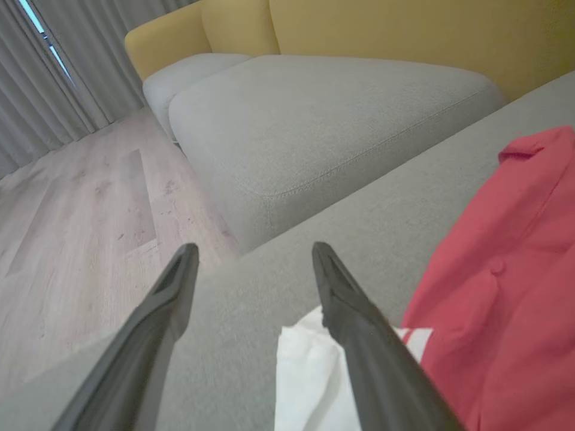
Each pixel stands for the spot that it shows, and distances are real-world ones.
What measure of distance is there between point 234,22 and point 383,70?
4.312 ft

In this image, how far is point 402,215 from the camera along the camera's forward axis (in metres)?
0.304

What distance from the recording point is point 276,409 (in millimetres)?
184

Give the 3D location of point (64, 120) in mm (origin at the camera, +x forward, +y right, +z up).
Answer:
(2726, -2254, 982)

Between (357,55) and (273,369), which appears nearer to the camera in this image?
(273,369)

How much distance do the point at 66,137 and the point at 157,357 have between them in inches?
143.79

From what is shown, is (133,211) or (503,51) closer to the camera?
(503,51)

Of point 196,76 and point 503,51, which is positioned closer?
point 503,51

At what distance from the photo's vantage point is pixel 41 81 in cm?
250.9

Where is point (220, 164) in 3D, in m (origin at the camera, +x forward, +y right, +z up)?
(0.624, -0.146, 0.111)

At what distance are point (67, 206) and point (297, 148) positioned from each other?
1.640 metres

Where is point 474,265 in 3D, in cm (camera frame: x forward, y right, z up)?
(22.1, 13.3, -3.6)

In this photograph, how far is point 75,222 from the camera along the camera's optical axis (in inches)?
53.26

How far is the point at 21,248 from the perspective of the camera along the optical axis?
1301 mm

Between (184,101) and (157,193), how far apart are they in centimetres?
48.9

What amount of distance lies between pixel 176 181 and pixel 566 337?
1.438 metres

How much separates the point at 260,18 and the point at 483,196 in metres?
1.465

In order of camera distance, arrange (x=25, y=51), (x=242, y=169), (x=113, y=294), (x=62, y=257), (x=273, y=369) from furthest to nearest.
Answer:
(x=25, y=51) > (x=62, y=257) > (x=113, y=294) > (x=242, y=169) > (x=273, y=369)

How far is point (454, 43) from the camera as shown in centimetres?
68.1

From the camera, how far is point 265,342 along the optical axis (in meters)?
0.227

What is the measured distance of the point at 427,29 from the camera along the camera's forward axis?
2.360 feet

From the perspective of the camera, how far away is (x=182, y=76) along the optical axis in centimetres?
153.5

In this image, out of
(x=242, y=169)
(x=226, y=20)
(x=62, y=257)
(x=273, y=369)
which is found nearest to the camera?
(x=273, y=369)
